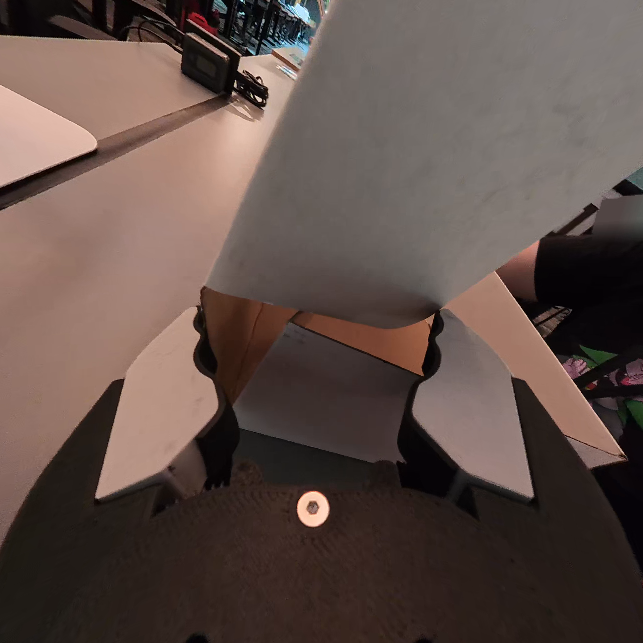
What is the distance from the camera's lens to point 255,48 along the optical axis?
15.822ft

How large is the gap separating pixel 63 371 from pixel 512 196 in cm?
20.9

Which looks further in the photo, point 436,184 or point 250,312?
point 250,312

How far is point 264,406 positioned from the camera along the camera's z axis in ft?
0.490

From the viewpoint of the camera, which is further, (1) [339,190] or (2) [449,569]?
(1) [339,190]

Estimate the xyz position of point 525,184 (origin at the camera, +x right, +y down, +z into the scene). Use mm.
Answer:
(56, -38, 74)

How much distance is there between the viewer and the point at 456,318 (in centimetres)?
11.1

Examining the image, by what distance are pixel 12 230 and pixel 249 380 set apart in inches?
7.39

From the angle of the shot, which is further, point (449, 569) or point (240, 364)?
point (240, 364)

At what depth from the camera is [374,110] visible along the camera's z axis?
0.187 ft

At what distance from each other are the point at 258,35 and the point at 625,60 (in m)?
6.987

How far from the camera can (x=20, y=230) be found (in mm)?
176

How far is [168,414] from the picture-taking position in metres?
0.072

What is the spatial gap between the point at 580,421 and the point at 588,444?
0.066 ft

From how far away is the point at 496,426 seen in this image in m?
0.069

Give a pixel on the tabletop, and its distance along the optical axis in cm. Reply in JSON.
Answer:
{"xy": [104, 261], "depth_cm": 19.2}

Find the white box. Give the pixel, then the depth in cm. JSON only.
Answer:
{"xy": [323, 393], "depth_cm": 13.8}

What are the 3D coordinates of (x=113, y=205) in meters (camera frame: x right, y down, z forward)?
(-0.176, -0.098, 0.228)

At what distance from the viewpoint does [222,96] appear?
55.1cm
